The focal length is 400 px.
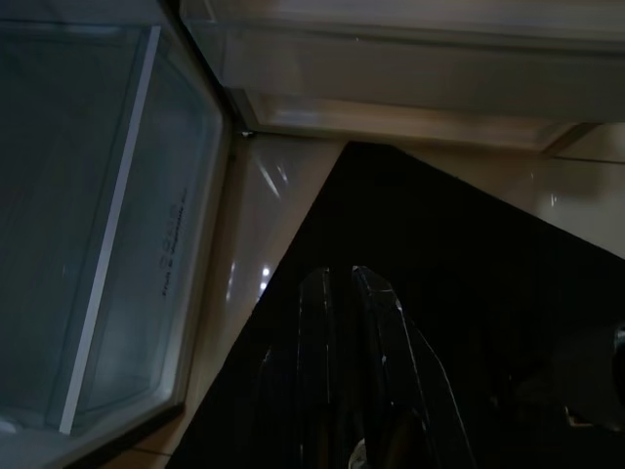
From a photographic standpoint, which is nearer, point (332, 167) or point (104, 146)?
point (104, 146)

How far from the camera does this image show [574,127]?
621 millimetres

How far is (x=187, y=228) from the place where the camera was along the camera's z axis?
62.1 centimetres

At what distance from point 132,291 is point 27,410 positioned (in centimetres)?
15.6

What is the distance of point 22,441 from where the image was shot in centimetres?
36.9

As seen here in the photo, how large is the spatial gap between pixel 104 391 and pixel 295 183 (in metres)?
0.448

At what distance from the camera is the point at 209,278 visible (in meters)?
0.703

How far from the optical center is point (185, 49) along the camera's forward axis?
497mm

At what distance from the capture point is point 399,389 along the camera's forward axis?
6.6cm

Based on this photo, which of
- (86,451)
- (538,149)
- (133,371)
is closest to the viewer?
(86,451)

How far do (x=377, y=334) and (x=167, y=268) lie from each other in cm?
56.3

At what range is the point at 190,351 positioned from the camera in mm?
656

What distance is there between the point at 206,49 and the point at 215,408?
54.8 cm

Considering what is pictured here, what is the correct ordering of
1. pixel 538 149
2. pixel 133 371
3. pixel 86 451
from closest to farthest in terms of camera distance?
1. pixel 86 451
2. pixel 133 371
3. pixel 538 149

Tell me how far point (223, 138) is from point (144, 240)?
26.6 centimetres

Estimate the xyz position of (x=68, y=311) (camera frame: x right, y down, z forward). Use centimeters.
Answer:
(-27.7, 8.6, 43.1)

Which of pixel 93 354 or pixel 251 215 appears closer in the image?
pixel 93 354

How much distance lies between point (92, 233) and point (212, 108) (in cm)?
29.0

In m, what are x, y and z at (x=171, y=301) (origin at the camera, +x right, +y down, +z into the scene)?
(-0.227, 0.105, 0.603)

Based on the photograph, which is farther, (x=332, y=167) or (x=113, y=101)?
(x=332, y=167)

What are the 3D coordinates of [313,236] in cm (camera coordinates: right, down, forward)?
(-0.8, 0.6, 70.1)

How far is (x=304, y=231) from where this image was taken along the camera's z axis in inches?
27.80

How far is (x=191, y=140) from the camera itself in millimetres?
608
